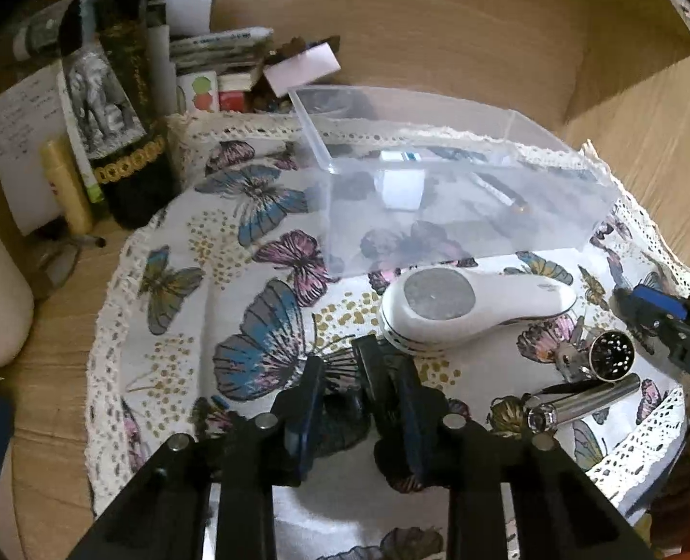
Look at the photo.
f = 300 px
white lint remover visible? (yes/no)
Yes.
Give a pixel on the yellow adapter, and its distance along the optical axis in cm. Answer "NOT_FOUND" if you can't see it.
NOT_FOUND
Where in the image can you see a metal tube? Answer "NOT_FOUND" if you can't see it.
<584, 403>
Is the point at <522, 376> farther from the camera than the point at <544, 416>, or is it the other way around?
The point at <522, 376>.
